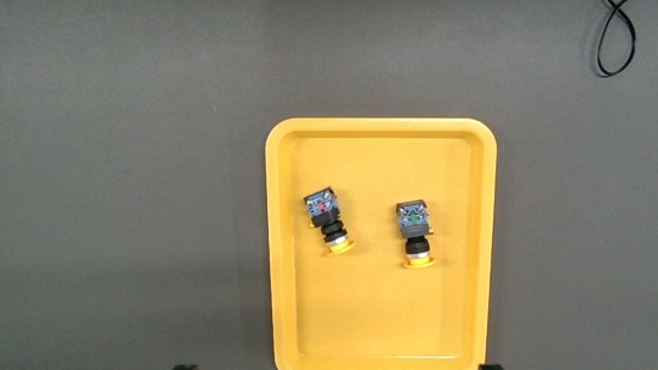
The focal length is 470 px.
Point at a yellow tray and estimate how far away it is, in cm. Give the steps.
Pixel: (359, 318)
Endpoints: (270, 252), (490, 252)
Apparent span = 490 - 270 = 220 px
Real span ≈ 26.4 cm
Depth = focal length · real span / apparent span = 470 · 26.4 / 220 = 56.4 cm
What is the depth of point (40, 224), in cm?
59.9
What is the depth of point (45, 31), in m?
0.55
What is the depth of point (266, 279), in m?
0.61
